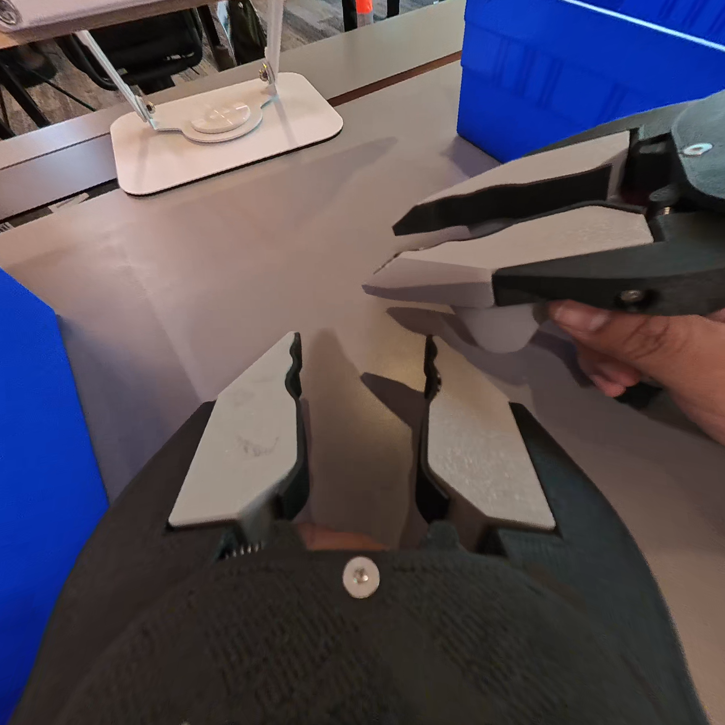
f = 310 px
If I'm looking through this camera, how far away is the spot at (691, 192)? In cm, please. 8.4 cm
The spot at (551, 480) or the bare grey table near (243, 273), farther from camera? the bare grey table near (243, 273)
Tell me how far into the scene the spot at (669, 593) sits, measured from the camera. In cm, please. 12.9 cm
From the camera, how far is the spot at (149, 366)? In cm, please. 19.8 cm
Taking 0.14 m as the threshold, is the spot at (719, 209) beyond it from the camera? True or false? false
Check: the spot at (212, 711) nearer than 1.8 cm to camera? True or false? false
